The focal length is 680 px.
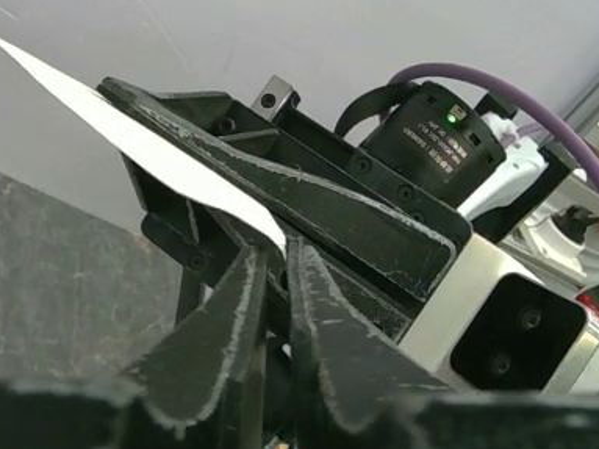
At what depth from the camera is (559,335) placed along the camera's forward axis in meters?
0.22

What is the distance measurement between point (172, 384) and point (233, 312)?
0.03 m

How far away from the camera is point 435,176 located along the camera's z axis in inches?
12.31

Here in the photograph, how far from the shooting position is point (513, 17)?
773mm

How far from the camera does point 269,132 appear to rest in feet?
0.78

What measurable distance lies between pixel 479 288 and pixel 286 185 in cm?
8.4

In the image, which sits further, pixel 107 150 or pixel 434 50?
pixel 107 150

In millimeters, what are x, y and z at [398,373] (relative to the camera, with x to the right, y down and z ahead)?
(11, 17, 81)

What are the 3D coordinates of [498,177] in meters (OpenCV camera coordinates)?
(0.143, -0.035, 0.490)

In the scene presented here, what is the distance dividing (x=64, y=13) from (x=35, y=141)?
7.06 inches

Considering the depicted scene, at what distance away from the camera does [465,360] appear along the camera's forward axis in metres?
0.24

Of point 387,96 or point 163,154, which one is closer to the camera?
point 163,154

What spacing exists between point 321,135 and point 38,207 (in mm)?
628

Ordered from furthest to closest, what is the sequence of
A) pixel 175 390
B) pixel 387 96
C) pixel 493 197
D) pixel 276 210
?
pixel 493 197 → pixel 387 96 → pixel 276 210 → pixel 175 390

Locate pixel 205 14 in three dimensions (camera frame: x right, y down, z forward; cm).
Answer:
(-10.7, -23.9, 75.2)

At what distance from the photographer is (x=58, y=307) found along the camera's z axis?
714 mm

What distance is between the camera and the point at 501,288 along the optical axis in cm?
24.2

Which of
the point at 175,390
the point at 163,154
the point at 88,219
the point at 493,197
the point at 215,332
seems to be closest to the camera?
the point at 175,390

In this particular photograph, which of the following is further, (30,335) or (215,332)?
(30,335)

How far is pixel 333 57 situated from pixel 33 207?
0.40 meters

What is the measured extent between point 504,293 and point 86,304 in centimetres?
58.7

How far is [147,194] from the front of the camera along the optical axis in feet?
0.77

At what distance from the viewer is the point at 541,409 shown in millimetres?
35
